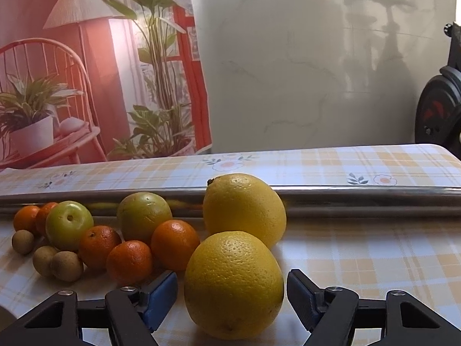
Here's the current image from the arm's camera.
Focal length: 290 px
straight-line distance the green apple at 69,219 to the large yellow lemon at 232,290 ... 18.3 cm
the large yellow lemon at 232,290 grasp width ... 4.4 cm
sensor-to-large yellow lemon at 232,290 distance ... 11.2 cm
